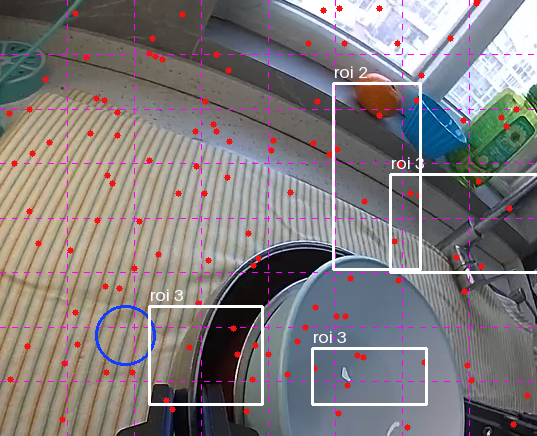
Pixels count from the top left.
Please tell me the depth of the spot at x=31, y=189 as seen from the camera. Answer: 26.9 cm
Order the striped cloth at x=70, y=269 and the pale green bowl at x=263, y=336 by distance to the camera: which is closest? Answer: the pale green bowl
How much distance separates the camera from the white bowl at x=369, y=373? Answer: 14.4 cm
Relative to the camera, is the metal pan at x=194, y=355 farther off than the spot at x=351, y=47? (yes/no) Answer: no
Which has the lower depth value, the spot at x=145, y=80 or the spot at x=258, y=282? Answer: the spot at x=258, y=282
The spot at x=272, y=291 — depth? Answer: 15.0 cm
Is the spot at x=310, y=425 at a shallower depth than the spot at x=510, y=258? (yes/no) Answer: yes
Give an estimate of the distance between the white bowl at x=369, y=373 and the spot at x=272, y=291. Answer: 5.3 cm
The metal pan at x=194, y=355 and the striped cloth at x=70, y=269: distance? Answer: 18.2 cm
